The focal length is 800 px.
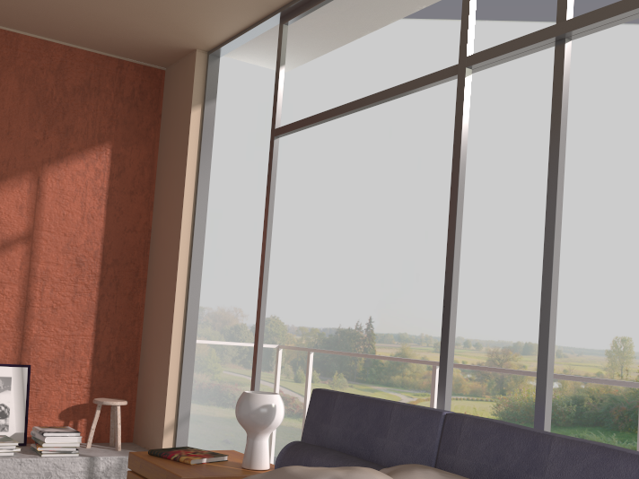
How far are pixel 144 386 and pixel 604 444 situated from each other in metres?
4.25

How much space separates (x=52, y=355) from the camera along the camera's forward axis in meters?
5.63

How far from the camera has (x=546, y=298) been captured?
2.97 metres

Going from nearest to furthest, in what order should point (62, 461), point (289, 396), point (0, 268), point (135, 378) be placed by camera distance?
point (62, 461) < point (0, 268) < point (135, 378) < point (289, 396)

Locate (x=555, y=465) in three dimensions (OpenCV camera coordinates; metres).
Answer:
(0.68, 0.65, 2.26)

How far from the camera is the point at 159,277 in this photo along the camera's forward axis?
19.2 feet

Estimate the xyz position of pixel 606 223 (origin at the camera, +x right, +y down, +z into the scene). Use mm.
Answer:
(7812, -421, 21861)

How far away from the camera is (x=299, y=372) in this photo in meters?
22.3

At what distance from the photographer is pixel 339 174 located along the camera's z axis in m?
22.8

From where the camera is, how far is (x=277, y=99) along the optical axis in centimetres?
494

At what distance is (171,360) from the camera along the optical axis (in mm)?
5509

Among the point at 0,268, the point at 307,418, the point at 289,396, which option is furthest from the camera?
the point at 289,396

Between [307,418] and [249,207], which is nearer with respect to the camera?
[307,418]

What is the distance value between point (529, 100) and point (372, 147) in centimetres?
454

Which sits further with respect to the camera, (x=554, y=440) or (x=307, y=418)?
(x=307, y=418)

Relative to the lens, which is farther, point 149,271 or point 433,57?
point 433,57

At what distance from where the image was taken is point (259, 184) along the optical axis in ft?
75.7

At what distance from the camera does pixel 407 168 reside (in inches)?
892

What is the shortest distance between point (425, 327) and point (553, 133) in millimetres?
19300

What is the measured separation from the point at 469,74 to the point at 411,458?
1.67 m

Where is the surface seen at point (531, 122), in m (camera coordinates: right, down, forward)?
(5.90, -3.25, 22.43)

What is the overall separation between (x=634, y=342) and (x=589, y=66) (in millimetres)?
7679

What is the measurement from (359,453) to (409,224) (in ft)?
64.4
